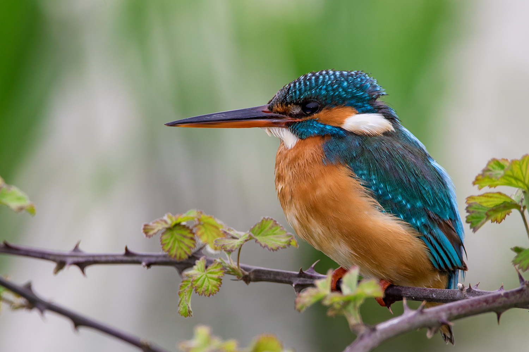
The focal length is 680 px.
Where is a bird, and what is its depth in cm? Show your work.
Location: (358, 181)
Edge pixels: (275, 95), (455, 285)
Size in pixels = √((455 - 275)² + (285 - 95)²) = 262 px
Real size ≈ 9.7 cm
Distance from the camera = focal length × real size / size in pixels = 680 × 9.7 / 262 = 25.2 cm
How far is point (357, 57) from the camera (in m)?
0.328
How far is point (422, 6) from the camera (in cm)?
32.4
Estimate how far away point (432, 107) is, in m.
0.330
